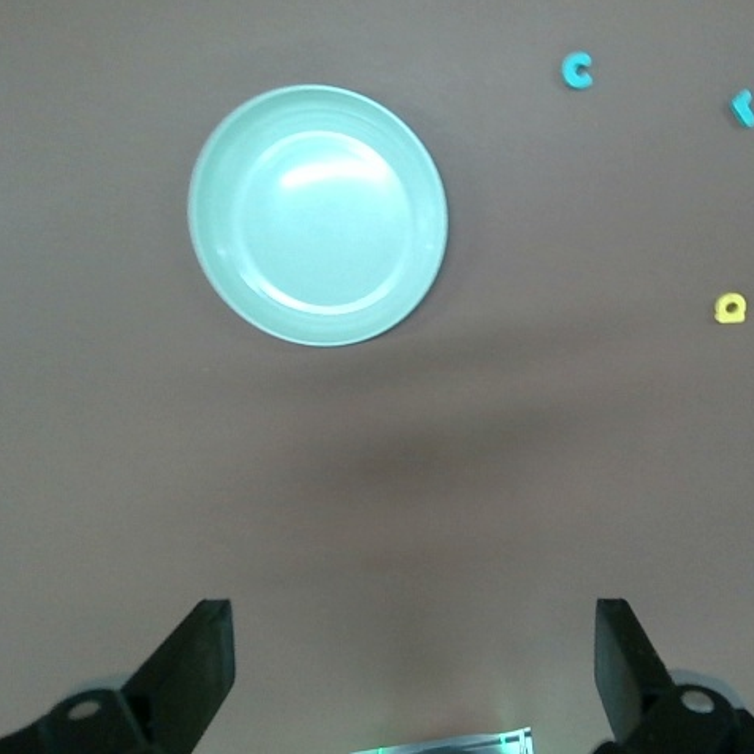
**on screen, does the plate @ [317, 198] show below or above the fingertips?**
above

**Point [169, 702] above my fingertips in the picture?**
no

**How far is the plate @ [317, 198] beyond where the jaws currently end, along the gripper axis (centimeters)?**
roughly 34.0cm

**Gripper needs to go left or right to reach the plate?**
left

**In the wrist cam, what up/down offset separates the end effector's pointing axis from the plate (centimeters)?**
up: 17.8cm

